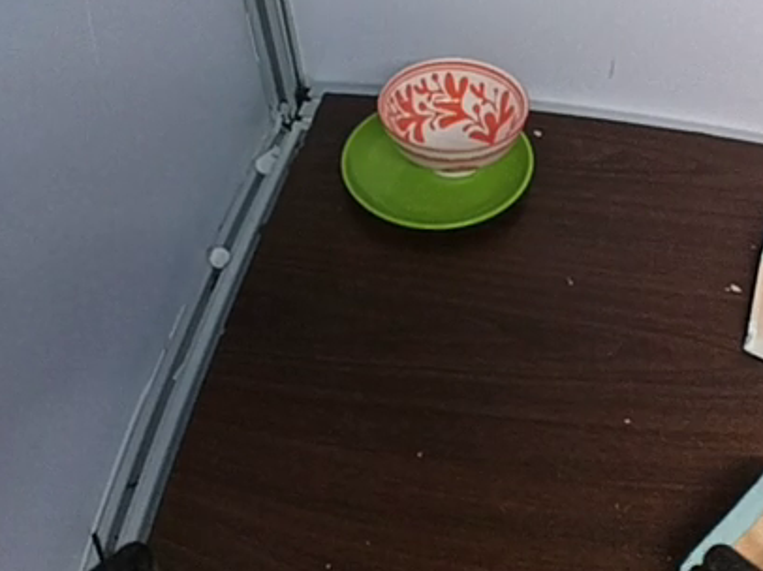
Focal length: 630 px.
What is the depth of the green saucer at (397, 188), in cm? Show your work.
Real size ≈ 14.4 cm
Edges: (343, 165), (525, 188)
Apparent size = √((525 - 343)² + (188 - 165)²) = 183 px
Depth = focal length × real size / apparent size = 630 × 14.4 / 183 = 49.6 cm
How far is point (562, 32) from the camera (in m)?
0.524
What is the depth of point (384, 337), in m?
0.417
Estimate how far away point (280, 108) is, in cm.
60.6
